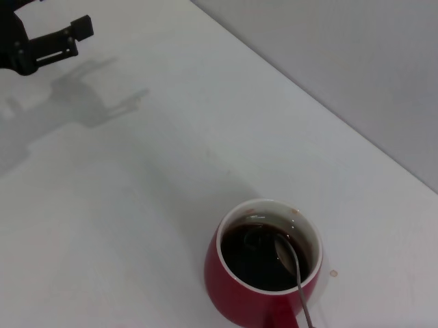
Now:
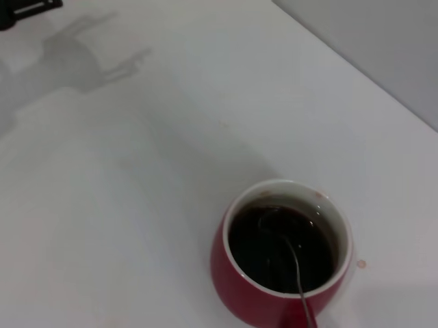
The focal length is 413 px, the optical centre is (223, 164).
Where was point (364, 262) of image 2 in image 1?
[336, 271]
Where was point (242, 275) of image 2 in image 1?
[234, 278]
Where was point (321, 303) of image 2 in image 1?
[299, 302]
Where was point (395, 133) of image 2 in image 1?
[361, 161]
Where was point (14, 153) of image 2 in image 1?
[28, 181]
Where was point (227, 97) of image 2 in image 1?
[216, 130]
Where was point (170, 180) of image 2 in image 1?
[167, 203]
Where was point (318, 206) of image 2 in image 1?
[293, 221]
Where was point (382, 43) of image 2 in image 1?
[346, 85]
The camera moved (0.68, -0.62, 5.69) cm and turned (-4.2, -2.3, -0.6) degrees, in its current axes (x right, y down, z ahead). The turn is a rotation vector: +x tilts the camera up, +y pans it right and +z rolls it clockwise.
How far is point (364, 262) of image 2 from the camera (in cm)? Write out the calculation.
Same point in image 1: (336, 271)
Lens distortion: small
Without the rotation = (336, 271) rotated by (4.2, 2.3, 0.6) degrees = (351, 242)
Shift in y = 242 − 262 = -20 px
Pixels from centre = 242 − 164 = 78 px
Depth = (focal length × move down − pixels from centre × move ahead) / shift = (413 × (-0.62) − 78 × 5.69) / (-20) = (-256.06 − 443.82) / (-20) = -699.88 / (-20) = 35.0 cm
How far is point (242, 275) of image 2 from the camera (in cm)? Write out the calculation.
Same point in image 1: (234, 278)
Lens distortion: small
Without the rotation = (234, 278) rotated by (4.2, 2.3, 0.6) degrees = (249, 246)
Shift in y = 246 − 275 = -29 px
Pixels from centre = 246 − 164 = 82 px
Depth = (focal length × move down − pixels from centre × move ahead) / shift = (413 × (-0.62) − 82 × 5.69) / (-29) = (-256.06 − 466.58) / (-29) = -722.64 / (-29) = 24.9 cm
